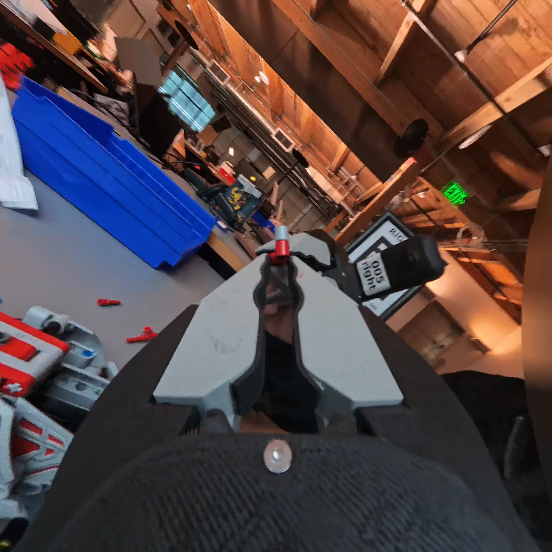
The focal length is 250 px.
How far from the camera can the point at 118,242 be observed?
0.41 meters

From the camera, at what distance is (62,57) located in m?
1.50

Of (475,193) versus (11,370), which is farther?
(475,193)

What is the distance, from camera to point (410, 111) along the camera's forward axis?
3525mm

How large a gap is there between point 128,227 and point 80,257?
10.3 centimetres

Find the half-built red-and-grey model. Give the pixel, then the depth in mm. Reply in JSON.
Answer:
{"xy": [23, 364], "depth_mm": 95}

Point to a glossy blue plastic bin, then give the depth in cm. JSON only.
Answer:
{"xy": [111, 183], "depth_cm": 37.8}

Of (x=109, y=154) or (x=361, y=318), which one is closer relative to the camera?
(x=361, y=318)

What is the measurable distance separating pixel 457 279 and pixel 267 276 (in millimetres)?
5992

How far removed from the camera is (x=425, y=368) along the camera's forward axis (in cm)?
7.0

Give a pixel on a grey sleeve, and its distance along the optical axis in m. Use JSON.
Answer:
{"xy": [282, 233], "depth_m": 0.145}

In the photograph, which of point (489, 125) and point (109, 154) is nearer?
point (109, 154)

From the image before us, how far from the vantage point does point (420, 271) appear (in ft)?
0.74

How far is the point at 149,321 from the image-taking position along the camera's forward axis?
0.31 meters

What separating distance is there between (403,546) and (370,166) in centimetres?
463.8

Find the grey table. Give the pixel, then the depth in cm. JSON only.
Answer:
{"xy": [78, 257], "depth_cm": 30.9}

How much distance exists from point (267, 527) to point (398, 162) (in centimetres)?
467.8

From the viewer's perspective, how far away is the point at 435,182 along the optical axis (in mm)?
3723

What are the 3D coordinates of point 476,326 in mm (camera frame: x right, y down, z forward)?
(3997, 1003, 4877)

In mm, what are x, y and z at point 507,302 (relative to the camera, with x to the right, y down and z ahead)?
(4557, 535, 4836)

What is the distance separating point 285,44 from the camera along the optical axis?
12.671ft
